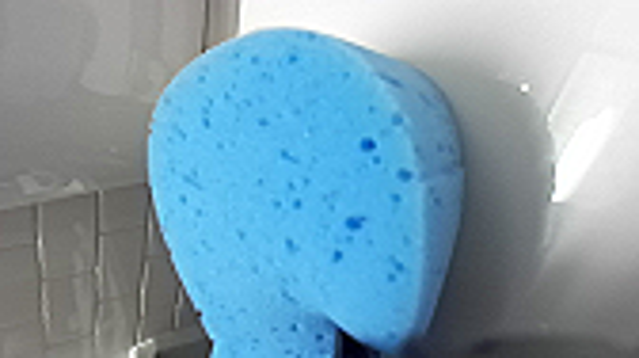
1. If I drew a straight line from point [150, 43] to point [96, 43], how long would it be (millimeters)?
43 mm
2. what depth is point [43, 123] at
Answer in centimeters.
29.0 cm
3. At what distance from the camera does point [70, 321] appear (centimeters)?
61.6 cm
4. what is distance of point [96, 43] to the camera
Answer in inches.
11.2 in
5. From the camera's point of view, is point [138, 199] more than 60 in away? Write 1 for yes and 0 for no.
0
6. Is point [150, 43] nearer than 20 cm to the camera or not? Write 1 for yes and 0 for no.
0
